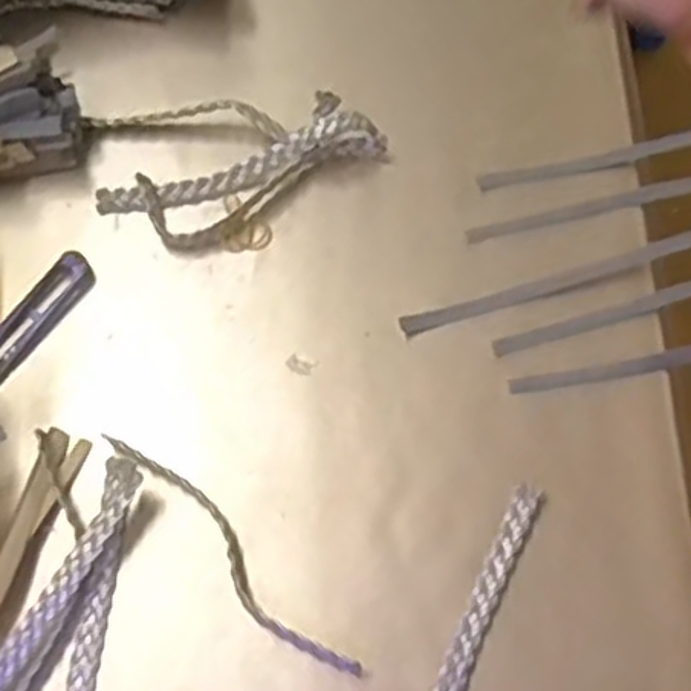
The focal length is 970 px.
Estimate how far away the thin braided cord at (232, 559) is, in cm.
44.3
